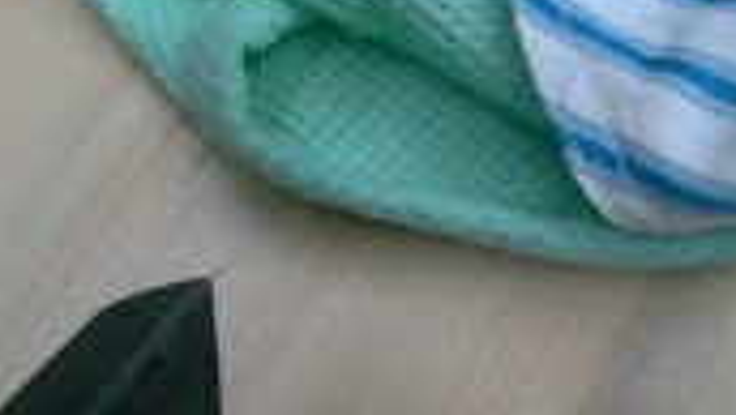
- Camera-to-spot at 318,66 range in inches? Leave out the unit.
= 5.5
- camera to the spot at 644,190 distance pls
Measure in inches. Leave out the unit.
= 4.7
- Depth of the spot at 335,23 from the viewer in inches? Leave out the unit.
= 5.5
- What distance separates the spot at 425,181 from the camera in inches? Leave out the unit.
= 5.3
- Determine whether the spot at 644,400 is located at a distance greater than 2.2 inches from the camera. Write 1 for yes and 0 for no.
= 1
